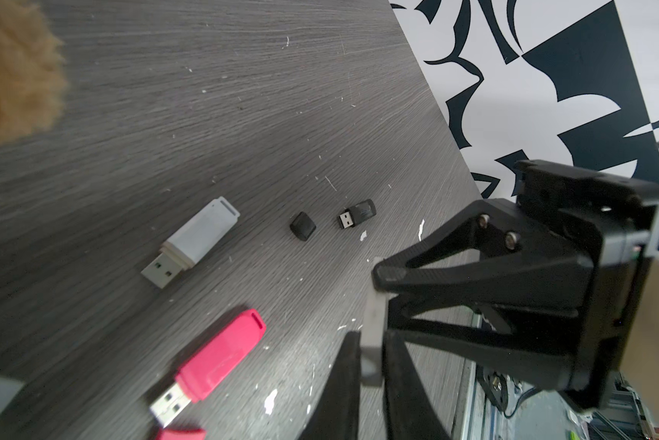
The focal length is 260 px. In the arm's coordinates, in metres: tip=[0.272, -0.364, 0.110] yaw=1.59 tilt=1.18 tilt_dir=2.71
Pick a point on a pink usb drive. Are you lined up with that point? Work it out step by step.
Pink usb drive: pixel (220, 358)
Where the gripper would land, going straight down: (250, 351)
Offset right in the picture ~ -0.019 m
Offset up in the picture ~ -0.004 m
Picture right, in the arm's axes = (cos(yaw), sin(yaw)) = (cos(1.59), sin(1.59)) = (-0.019, 1.000)
Picture up, in the arm's axes = (-sin(yaw), cos(yaw)) = (-1.000, -0.019)
Move = offset right * picture right + offset up * picture up = -0.019 * (-0.019, 1.000) + (-0.004) * (-1.000, -0.019) = (0.004, -0.019) m
Target = tip + move = (0.272, -0.364) + (0.004, -0.019) = (0.276, -0.383) m
Length of the move = sqrt(0.004**2 + (-0.019)**2) = 0.019 m
Lined up (within 0.02 m)? 0.019 < 0.02, so yes
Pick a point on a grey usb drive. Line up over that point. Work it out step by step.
Grey usb drive: pixel (377, 303)
Where the gripper would land, going straight down: (250, 351)
Offset right in the picture ~ 0.003 m
Offset up in the picture ~ 0.014 m
Picture right, in the arm's axes = (cos(yaw), sin(yaw)) = (cos(1.59), sin(1.59)) = (-0.019, 1.000)
Picture up, in the arm's axes = (-sin(yaw), cos(yaw)) = (-1.000, -0.019)
Move = offset right * picture right + offset up * picture up = 0.003 * (-0.019, 1.000) + 0.014 * (-1.000, -0.019) = (-0.014, 0.003) m
Target = tip + move = (0.272, -0.364) + (-0.014, 0.003) = (0.258, -0.361) m
Length of the move = sqrt((-0.014)**2 + 0.003**2) = 0.014 m
Lined up before moving (within 0.02 m)? 0.014 < 0.02, so yes
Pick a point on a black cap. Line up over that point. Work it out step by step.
Black cap: pixel (302, 226)
Where the gripper would land, going straight down: (250, 351)
Offset right in the picture ~ 0.020 m
Offset up in the picture ~ 0.079 m
Picture right, in the arm's axes = (cos(yaw), sin(yaw)) = (cos(1.59), sin(1.59)) = (-0.019, 1.000)
Picture up, in the arm's axes = (-sin(yaw), cos(yaw)) = (-1.000, -0.019)
Move = offset right * picture right + offset up * picture up = 0.020 * (-0.019, 1.000) + 0.079 * (-1.000, -0.019) = (-0.079, 0.018) m
Target = tip + move = (0.272, -0.364) + (-0.079, 0.018) = (0.193, -0.346) m
Length of the move = sqrt((-0.079)**2 + 0.018**2) = 0.081 m
Lined up before moving (within 0.02 m)? 0.081 >= 0.02, so no
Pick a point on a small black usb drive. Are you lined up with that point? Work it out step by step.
Small black usb drive: pixel (357, 215)
Where the gripper would land, going straight down: (250, 351)
Offset right in the picture ~ 0.076 m
Offset up in the picture ~ 0.108 m
Picture right, in the arm's axes = (cos(yaw), sin(yaw)) = (cos(1.59), sin(1.59)) = (-0.019, 1.000)
Picture up, in the arm's axes = (-sin(yaw), cos(yaw)) = (-1.000, -0.019)
Move = offset right * picture right + offset up * picture up = 0.076 * (-0.019, 1.000) + 0.108 * (-1.000, -0.019) = (-0.109, 0.074) m
Target = tip + move = (0.272, -0.364) + (-0.109, 0.074) = (0.163, -0.290) m
Length of the move = sqrt((-0.109)**2 + 0.074**2) = 0.132 m
Lined up (within 0.02 m)? 0.132 >= 0.02, so no
